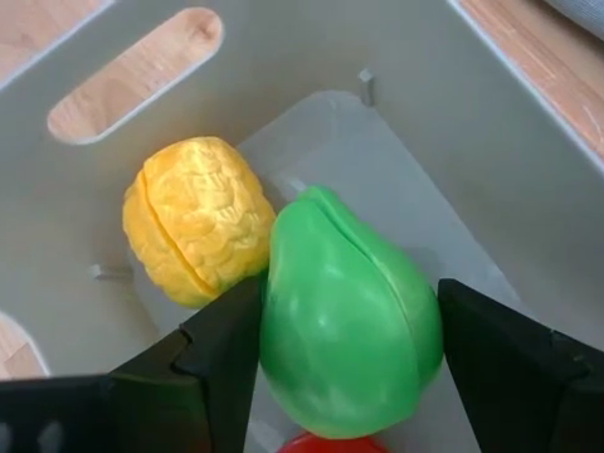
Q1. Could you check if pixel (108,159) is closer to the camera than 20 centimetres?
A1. yes

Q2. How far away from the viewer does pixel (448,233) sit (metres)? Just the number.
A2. 0.146

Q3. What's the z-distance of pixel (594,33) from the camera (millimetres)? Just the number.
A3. 142

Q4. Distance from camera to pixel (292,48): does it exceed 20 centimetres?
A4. no

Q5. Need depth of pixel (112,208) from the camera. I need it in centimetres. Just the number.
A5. 15.4

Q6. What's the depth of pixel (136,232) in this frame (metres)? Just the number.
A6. 0.123

